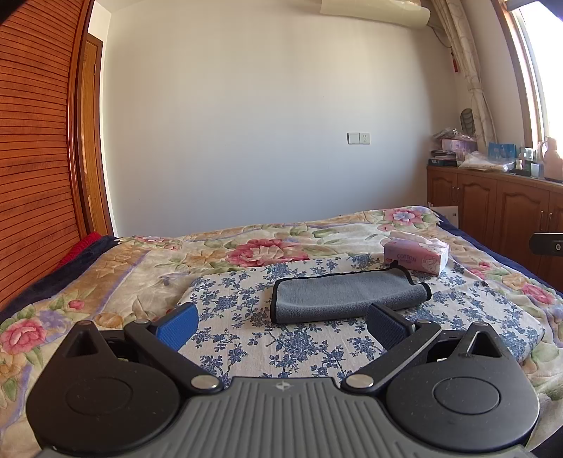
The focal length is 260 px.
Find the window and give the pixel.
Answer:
(535, 70)

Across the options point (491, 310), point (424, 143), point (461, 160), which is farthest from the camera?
point (424, 143)

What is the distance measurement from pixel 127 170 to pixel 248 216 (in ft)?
3.294

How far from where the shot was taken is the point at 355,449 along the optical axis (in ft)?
0.126

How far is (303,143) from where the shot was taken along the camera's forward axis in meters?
1.705

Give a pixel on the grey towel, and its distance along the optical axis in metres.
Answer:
(347, 294), 0.493 metres

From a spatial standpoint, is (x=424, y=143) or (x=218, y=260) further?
(x=424, y=143)

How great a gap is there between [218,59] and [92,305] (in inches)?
68.48

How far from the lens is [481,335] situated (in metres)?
0.073

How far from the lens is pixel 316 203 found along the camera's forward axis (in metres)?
1.831

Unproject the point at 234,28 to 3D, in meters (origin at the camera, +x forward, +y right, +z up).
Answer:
(1.390, -0.363, 1.561)

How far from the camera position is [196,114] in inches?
62.28

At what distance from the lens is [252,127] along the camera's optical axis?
164.6 centimetres

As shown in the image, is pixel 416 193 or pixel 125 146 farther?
pixel 416 193

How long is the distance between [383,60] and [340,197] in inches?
45.36

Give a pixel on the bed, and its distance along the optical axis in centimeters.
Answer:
(106, 268), 66.5 centimeters

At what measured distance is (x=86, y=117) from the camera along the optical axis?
130.4 cm

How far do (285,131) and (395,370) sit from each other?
1.796m

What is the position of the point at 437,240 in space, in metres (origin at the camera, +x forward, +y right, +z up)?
(0.542, 0.361, 0.009)

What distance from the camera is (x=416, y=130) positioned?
5.586 ft
